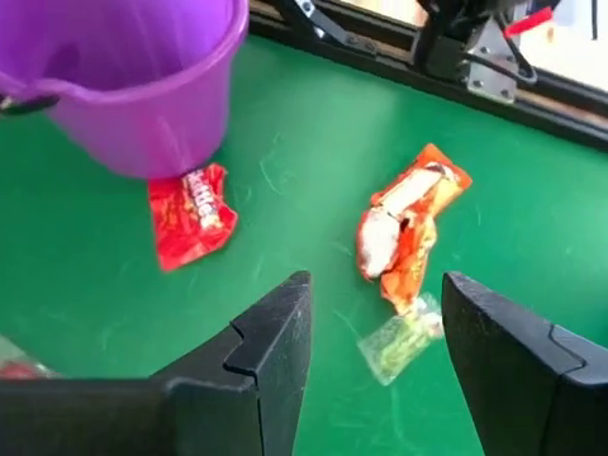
Estimate how far the red candy at (x=194, y=217) sits to the left or right of the gripper tips. Round it. Reply in plain English. Close to 0.13 meters left.
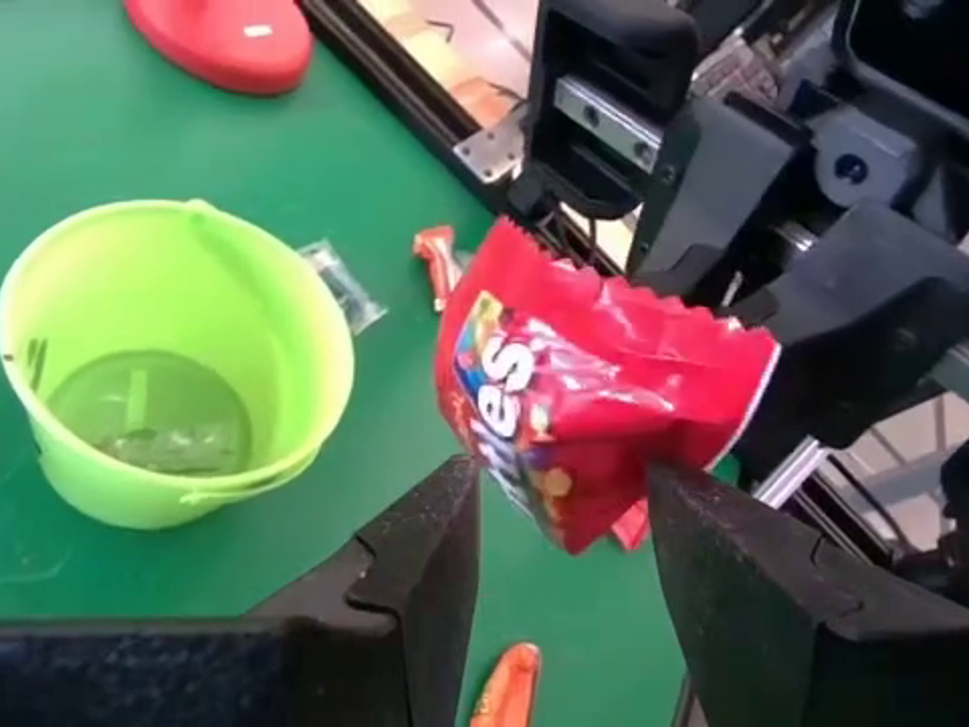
Estimate how far the green cup at (x=172, y=334) sits to the left or right of the gripper tips. Round it. Reply in plain English. Close to 0.21 meters left.
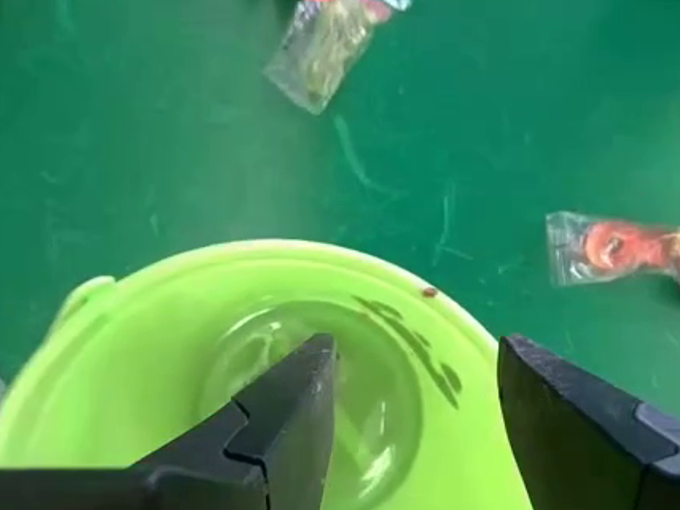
Estimate how far the green cup at (x=166, y=335) sits to the left or right of the gripper tips. Round it. Reply in plain English. Close to 0.09 meters left.
